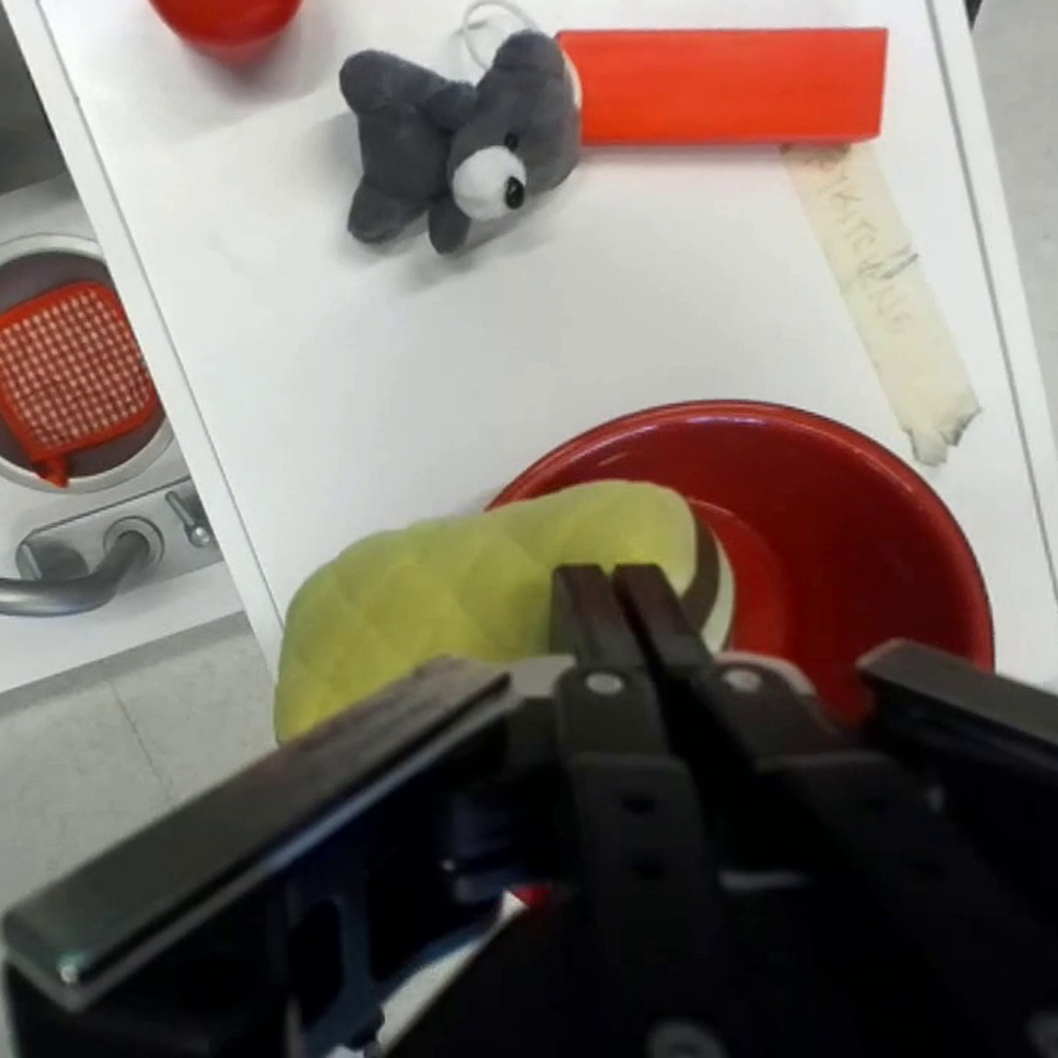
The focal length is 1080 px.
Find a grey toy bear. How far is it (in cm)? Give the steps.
Location: (468, 144)
Edge pixels: (362, 157), (579, 131)
Apparent size = sqrt((579 - 362)^2 + (157 - 131)^2) = 219 px
True size ≈ 5.7 cm
Depth = focal length * true size / apparent size = 1080 * 5.7 / 219 = 28.1 cm
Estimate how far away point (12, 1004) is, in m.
0.080
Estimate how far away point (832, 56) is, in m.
0.296
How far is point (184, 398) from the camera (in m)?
0.321
